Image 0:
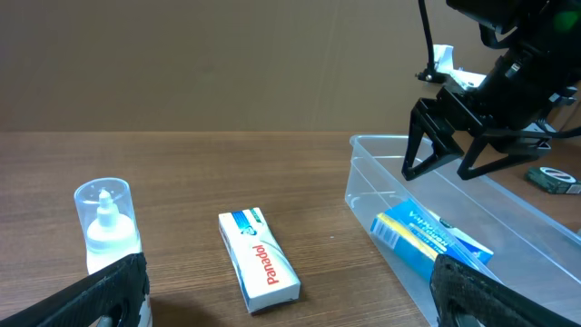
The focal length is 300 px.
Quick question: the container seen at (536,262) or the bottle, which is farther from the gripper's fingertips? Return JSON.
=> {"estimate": "container"}
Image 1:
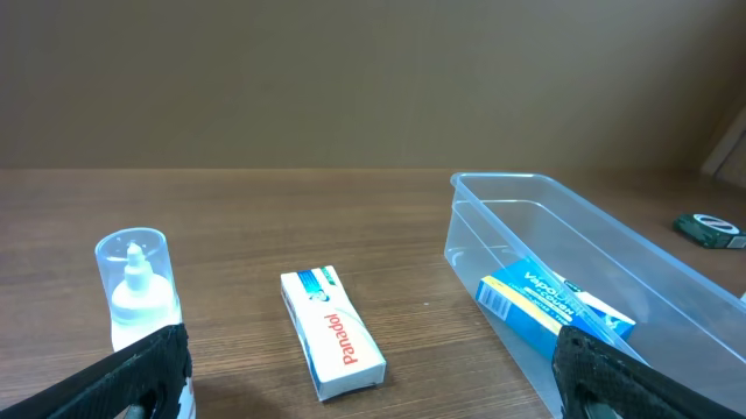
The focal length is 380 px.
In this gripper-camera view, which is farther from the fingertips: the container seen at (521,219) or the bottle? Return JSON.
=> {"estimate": "container"}
